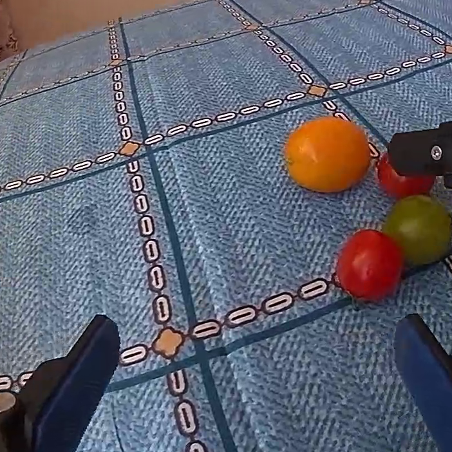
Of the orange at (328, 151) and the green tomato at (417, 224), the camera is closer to the green tomato.
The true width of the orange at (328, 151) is 4.1 cm.
